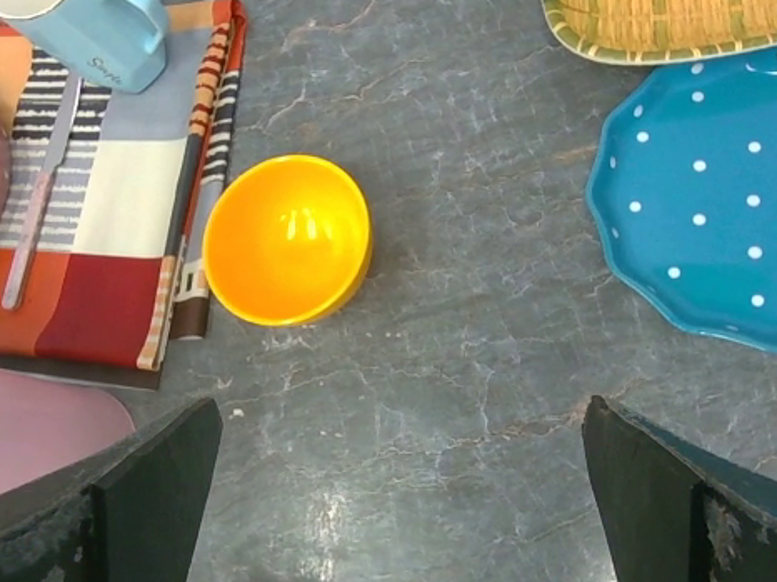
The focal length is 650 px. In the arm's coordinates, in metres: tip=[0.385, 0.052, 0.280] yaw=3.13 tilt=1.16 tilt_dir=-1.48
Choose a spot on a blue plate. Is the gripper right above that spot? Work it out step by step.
Blue plate: pixel (766, 192)
Spot straight below the gripper: (508, 476)
Error right in the image ≈ 0.164 m
Error up in the image ≈ 0.162 m
Image right, in the arm's axes = (cos(yaw), sin(yaw)) = (cos(3.13), sin(3.13)) = (-1.000, 0.012)
Image up, in the arm's axes = (-sin(yaw), cos(yaw)) = (-0.012, -1.000)
Move = error right × image right + error up × image up = 0.164 × (-1.000, 0.012) + 0.162 × (-0.012, -1.000) = (-0.166, -0.160) m
New position = tip + move = (0.385, 0.052) + (-0.166, -0.160) = (0.219, -0.108) m
Distance to move = √((-0.166)² + (-0.160)²) = 0.231 m
Lined up (within 0.02 m)? 0.231 ≥ 0.02, so no
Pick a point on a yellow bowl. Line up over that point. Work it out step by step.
Yellow bowl: pixel (287, 234)
Spot straight below the gripper: (508, 476)
Error right in the image ≈ -0.137 m
Error up in the image ≈ 0.160 m
Image right, in the arm's axes = (cos(yaw), sin(yaw)) = (cos(3.13), sin(3.13)) = (-1.000, 0.012)
Image up, in the arm's axes = (-sin(yaw), cos(yaw)) = (-0.012, -1.000)
Move = error right × image right + error up × image up = -0.137 × (-1.000, 0.012) + 0.160 × (-0.012, -1.000) = (0.135, -0.162) m
New position = tip + move = (0.385, 0.052) + (0.135, -0.162) = (0.520, -0.110) m
Distance to move = √(0.135² + (-0.162)²) = 0.211 m
Lined up to begin with (within 0.02 m)? 0.211 ≥ 0.02, so no
